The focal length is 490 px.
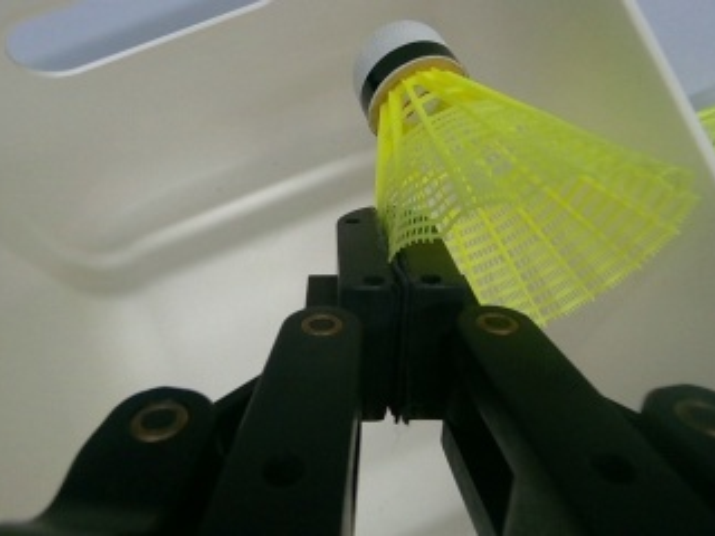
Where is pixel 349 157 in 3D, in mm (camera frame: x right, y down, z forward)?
(-4, -54, 235)

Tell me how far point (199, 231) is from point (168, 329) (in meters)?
0.048

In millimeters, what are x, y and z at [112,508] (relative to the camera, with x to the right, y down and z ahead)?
(-25, 24, 48)

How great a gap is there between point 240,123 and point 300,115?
28mm

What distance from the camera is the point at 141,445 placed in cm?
5.6

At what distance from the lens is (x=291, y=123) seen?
0.731 feet

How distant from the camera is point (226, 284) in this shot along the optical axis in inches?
8.96

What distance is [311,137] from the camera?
0.230 m

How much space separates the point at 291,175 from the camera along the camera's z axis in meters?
0.233

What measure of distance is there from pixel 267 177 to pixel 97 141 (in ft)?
0.247

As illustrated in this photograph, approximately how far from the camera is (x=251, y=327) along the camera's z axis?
0.227m

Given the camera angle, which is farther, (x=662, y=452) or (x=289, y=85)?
(x=289, y=85)

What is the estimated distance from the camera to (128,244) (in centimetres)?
22.4

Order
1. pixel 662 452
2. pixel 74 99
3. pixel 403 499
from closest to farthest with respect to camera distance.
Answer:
pixel 662 452, pixel 74 99, pixel 403 499

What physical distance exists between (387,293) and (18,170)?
0.151 metres

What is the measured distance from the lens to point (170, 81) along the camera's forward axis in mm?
169

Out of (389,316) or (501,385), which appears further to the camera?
(389,316)

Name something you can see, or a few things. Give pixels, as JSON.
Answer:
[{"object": "held shuttlecock", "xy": [510, 190]}]
